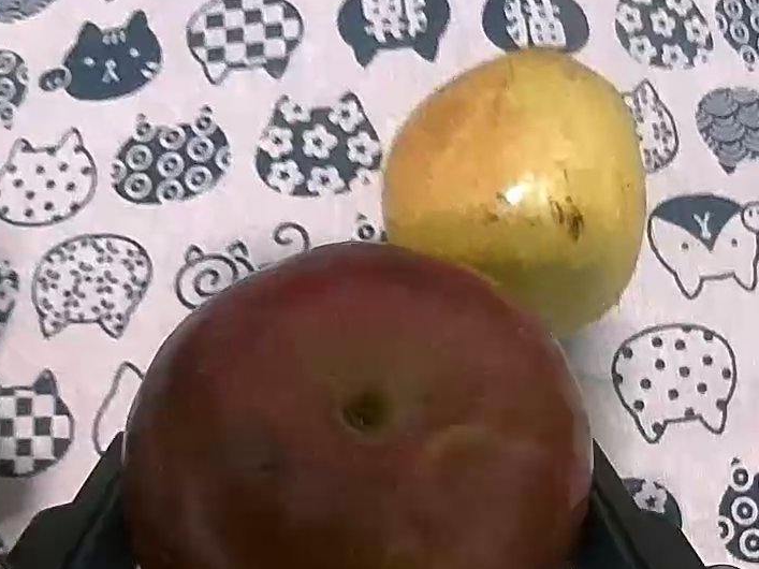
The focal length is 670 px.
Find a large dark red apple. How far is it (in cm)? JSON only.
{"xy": [360, 443], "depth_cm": 8.2}
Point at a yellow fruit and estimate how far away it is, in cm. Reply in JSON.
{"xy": [515, 172], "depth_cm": 14.4}
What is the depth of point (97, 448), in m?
0.19
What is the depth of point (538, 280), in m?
0.15
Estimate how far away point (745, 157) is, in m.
0.20
